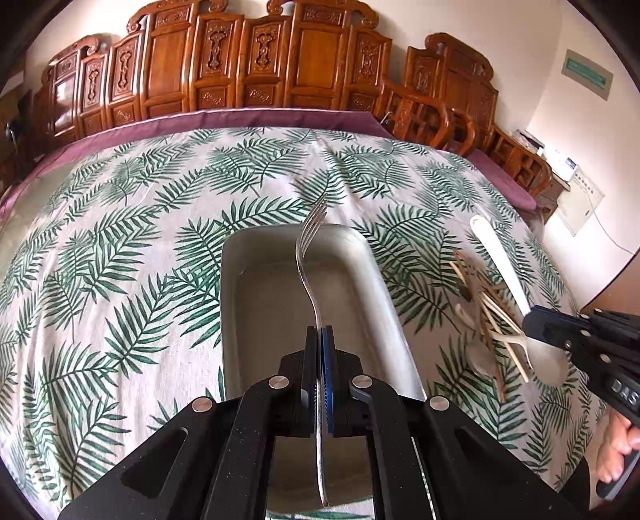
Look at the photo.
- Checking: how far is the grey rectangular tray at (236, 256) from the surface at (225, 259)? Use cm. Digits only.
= 2.1
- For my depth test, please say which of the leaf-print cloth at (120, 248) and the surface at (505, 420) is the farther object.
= leaf-print cloth at (120, 248)
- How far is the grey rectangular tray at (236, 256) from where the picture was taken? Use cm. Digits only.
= 20.1
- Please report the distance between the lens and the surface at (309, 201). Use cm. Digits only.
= 32.2
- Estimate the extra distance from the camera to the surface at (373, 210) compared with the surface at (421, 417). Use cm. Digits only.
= 26.9
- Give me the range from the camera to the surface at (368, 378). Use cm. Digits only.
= 8.0
